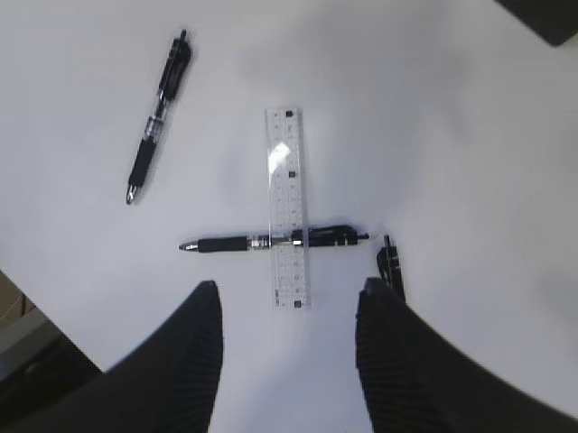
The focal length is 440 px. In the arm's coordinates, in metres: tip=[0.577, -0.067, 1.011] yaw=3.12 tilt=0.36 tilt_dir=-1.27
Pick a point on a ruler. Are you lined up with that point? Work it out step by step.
Ruler: at (287, 207)
Where the gripper would land: (315, 207)
Offset right in the picture: about -0.021 m
Offset up in the picture: about 0.000 m
Picture right, in the arm's axes = (cos(yaw), sin(yaw)) = (cos(3.12), sin(3.12)) = (-1.000, 0.022)
Picture up, in the arm's axes = (-sin(yaw), cos(yaw)) = (-0.022, -1.000)
Move = offset right * picture right + offset up * picture up = -0.021 * (-1.000, 0.022) + 0.000 * (-0.022, -1.000) = (0.021, 0.000) m
Target = tip + move = (0.577, -0.067) + (0.021, 0.000) = (0.598, -0.067) m
Length of the move = sqrt(0.021^2 + 0.000^2) = 0.021 m
Lined up (within 0.02 m)? 0.021 >= 0.02, so no
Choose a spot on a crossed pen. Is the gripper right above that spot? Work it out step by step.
Crossed pen: at (271, 241)
Where the gripper would land: (315, 207)
Offset right in the picture: about -0.033 m
Offset up in the picture: about -0.026 m
Picture right, in the arm's axes = (cos(yaw), sin(yaw)) = (cos(3.12), sin(3.12)) = (-1.000, 0.022)
Picture up, in the arm's axes = (-sin(yaw), cos(yaw)) = (-0.022, -1.000)
Move = offset right * picture right + offset up * picture up = -0.033 * (-1.000, 0.022) + (-0.026) * (-0.022, -1.000) = (0.034, 0.025) m
Target = tip + move = (0.577, -0.067) + (0.034, 0.025) = (0.611, -0.042) m
Length of the move = sqrt(0.034^2 + 0.025^2) = 0.042 m
Lined up (within 0.02 m)? 0.042 >= 0.02, so no
